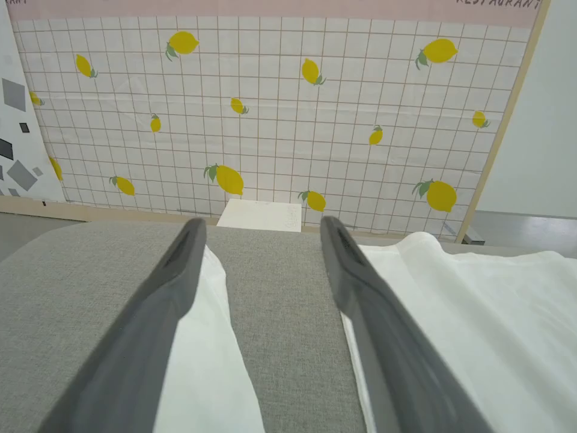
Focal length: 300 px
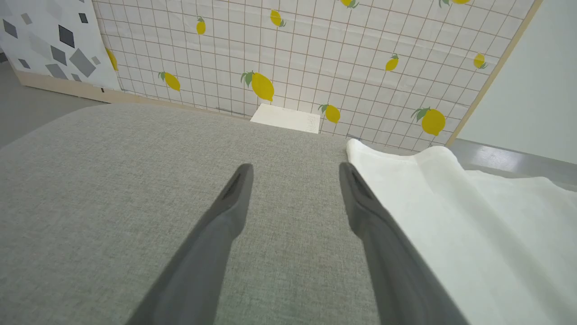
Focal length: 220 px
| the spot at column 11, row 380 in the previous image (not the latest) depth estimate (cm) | 17.2 |
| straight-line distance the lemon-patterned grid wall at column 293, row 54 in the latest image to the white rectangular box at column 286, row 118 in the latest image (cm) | 20.2 |
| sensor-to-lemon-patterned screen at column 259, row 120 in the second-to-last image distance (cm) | 77.8 |
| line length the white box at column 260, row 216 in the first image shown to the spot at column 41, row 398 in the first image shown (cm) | 68.6 |
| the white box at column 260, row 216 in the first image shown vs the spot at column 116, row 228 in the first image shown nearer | spot at column 116, row 228 in the first image shown |
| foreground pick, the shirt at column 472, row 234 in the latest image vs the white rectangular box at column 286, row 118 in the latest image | shirt |
